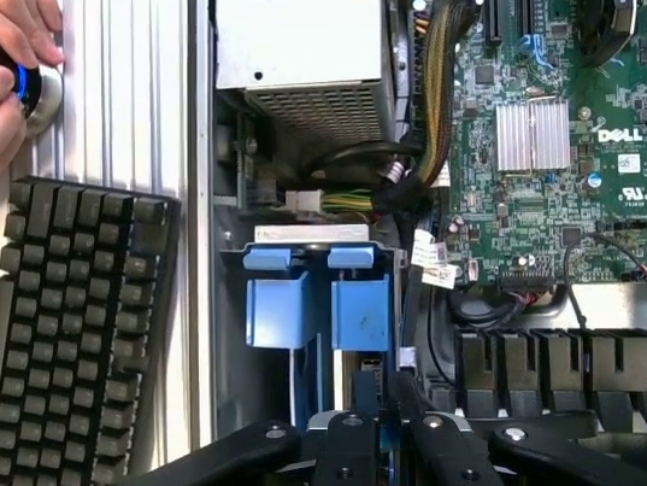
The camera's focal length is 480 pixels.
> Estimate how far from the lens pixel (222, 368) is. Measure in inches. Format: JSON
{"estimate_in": 7.4}
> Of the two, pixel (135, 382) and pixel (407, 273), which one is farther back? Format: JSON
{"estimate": "pixel (135, 382)"}
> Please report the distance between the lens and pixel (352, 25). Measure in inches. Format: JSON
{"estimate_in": 6.8}
